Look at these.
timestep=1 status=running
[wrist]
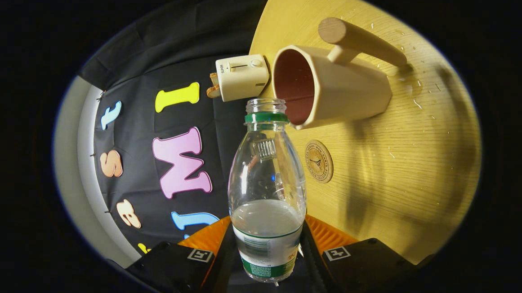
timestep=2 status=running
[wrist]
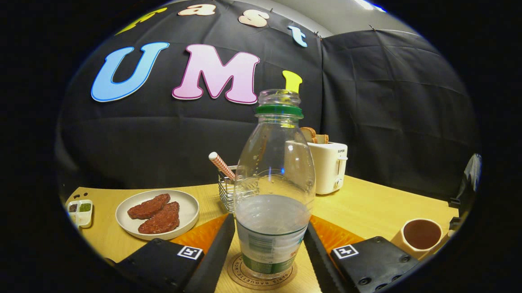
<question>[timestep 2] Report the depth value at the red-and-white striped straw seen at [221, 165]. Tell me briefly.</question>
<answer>Somewhere near 8.8 inches.</answer>
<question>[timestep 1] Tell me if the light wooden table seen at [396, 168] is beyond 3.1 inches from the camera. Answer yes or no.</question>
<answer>Yes.</answer>
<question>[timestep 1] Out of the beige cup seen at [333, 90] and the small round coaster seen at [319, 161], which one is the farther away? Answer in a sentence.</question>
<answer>It's the small round coaster.</answer>
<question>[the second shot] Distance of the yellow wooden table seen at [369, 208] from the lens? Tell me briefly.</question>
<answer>Approximately 10.8 inches.</answer>
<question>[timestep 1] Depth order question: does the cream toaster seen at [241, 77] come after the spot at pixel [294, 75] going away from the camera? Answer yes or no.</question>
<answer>Yes.</answer>
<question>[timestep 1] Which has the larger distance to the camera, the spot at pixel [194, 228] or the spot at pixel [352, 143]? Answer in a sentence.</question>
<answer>I'd go with the spot at pixel [194, 228].</answer>
